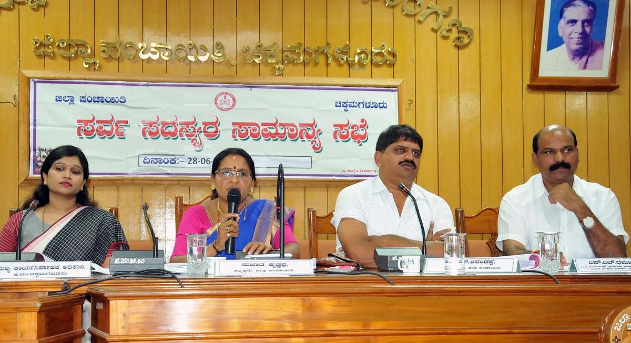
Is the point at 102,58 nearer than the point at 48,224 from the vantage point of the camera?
No

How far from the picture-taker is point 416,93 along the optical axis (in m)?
4.18

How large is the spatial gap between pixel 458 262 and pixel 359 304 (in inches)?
20.6

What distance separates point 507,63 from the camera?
4266 millimetres

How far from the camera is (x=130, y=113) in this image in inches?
153

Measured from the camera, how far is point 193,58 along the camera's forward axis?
3957 mm

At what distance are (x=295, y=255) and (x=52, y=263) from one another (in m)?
1.06

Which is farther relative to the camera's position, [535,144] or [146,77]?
[146,77]

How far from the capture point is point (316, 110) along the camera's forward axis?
4047mm

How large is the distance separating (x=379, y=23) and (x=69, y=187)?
2240 mm

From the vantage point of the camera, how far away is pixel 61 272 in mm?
1902

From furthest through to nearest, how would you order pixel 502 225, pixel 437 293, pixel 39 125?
pixel 39 125, pixel 502 225, pixel 437 293

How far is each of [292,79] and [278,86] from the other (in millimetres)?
91

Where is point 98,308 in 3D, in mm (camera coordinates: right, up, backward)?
(-516, -325, -1539)

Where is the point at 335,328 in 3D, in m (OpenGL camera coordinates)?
(0.05, -0.37, -1.53)

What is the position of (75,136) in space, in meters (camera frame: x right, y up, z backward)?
(-1.42, 0.21, -3.84)

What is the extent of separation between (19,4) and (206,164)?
1470mm

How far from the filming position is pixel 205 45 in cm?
400

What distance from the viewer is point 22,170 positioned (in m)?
3.78

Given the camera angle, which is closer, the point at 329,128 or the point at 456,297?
the point at 456,297

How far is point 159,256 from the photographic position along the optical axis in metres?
1.97

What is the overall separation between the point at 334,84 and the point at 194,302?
2732 mm

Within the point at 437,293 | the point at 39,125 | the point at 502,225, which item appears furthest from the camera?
the point at 39,125
